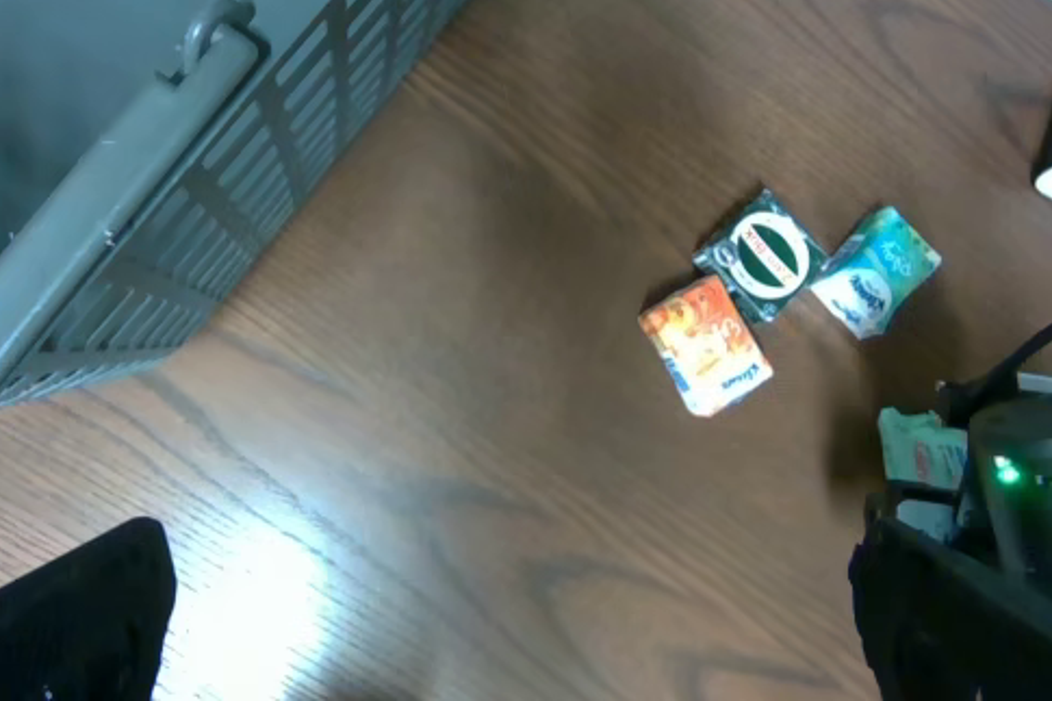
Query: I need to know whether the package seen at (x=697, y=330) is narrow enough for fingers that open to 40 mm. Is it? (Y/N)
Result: N
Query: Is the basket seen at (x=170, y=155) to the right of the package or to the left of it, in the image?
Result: left
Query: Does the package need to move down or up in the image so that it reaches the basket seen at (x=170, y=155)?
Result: up
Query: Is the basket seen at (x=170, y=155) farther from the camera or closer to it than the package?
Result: closer
